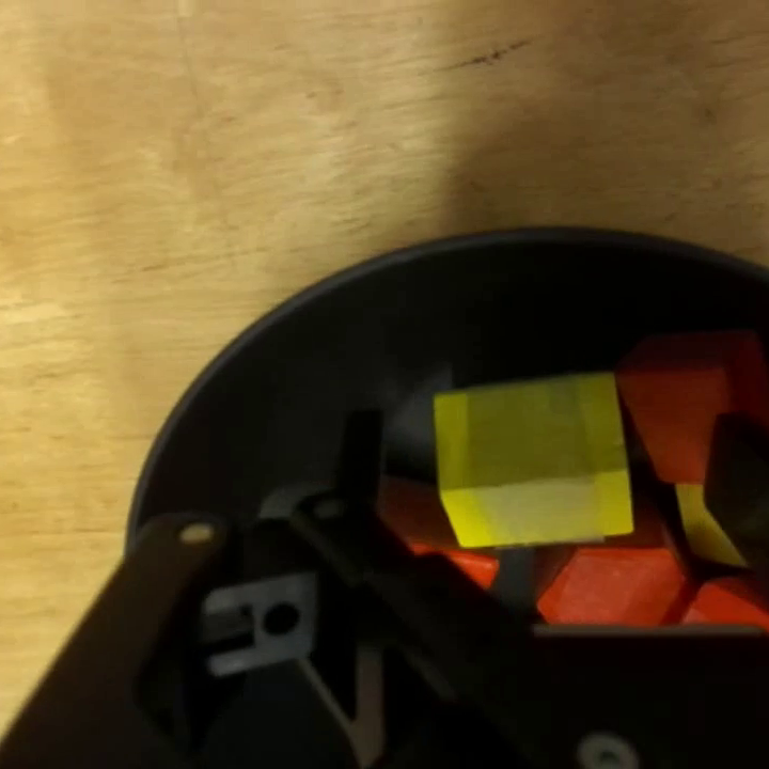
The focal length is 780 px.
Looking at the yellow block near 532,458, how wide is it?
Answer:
approx. 37 millimeters
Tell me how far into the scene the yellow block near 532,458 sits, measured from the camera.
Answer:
approx. 153 millimeters
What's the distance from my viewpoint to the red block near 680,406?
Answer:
approx. 157 millimeters
